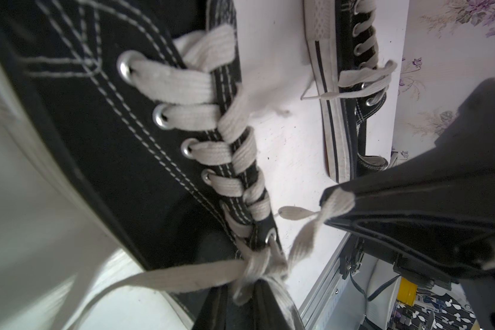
Is the statement 'the shoe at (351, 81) is to the right of the gripper, as the camera sees it' false or true? Format: JSON
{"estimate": "true"}
If the sneaker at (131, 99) tows the shoe behind it, which way is the pair heading in the image, left or right? Format: JSON
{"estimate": "left"}
If the arm drove the camera straight at either of the sneaker or the shoe at the same speed, which would leave less time to stop before impact? Format: JSON
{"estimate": "the sneaker"}
Which side edge, right or left, would the sneaker leave the frame through if it took the shortest horizontal path out? Format: JSON
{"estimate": "left"}
